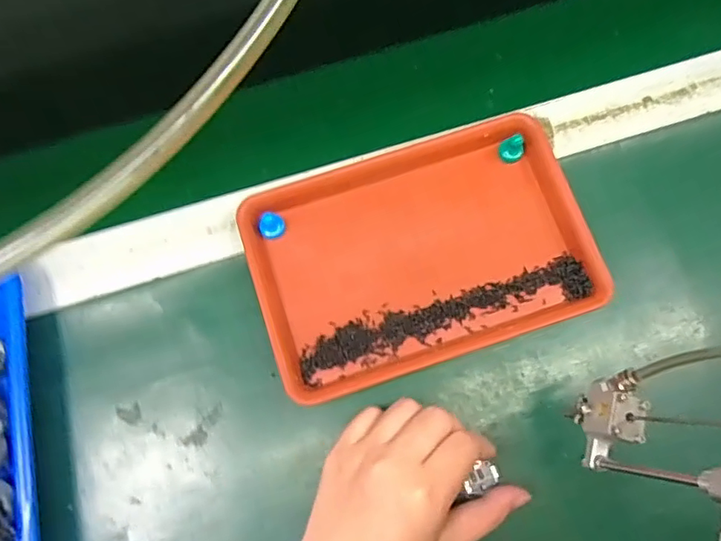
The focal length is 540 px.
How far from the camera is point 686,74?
1.440ft

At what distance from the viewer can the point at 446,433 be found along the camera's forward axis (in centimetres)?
32.3

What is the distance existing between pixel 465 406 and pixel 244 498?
0.536ft

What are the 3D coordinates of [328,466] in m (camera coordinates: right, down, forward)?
(-0.020, 0.123, 0.338)

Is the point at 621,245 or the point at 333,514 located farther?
the point at 621,245

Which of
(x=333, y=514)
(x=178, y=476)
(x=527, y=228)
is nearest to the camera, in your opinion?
(x=333, y=514)

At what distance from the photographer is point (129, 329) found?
39.2 centimetres

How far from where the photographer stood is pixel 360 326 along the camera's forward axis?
1.271ft

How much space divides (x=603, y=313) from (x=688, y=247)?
9.1 centimetres

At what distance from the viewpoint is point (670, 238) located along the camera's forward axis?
1.355ft

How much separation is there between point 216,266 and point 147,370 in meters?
0.089

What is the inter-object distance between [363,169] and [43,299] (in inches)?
10.22

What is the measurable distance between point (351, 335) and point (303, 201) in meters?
0.107

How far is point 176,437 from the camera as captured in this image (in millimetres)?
374

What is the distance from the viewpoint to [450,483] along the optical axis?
0.302m

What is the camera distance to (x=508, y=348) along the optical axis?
15.12 inches

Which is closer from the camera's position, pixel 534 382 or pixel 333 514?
pixel 333 514

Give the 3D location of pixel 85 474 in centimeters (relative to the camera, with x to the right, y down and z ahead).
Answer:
(-18.8, 13.9, 36.8)

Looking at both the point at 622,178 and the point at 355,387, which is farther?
the point at 622,178

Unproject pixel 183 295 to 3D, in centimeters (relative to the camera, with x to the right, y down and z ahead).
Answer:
(-13.1, 1.8, 39.9)

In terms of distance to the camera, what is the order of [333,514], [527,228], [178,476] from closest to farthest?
1. [333,514]
2. [178,476]
3. [527,228]

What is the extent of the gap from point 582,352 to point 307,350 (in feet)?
0.643

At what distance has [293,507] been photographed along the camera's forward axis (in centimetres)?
36.6
